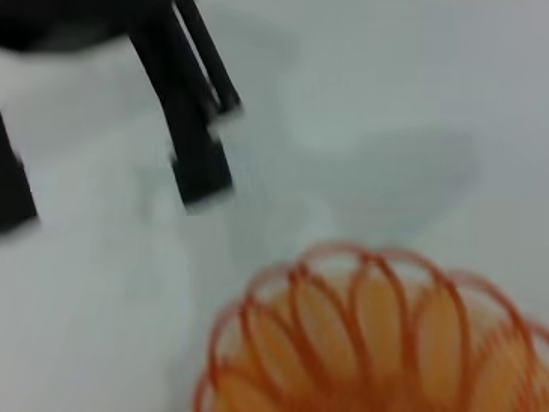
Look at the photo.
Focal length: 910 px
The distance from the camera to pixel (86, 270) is 0.432m.
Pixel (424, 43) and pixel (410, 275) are 0.187m apart.
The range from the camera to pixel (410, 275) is 0.419m.
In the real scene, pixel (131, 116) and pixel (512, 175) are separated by 0.211m, point to point.
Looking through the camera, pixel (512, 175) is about 0.463m away.
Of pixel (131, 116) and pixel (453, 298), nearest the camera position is pixel (453, 298).
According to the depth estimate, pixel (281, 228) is 0.447m from the camera.
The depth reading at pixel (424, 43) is 0.551m.
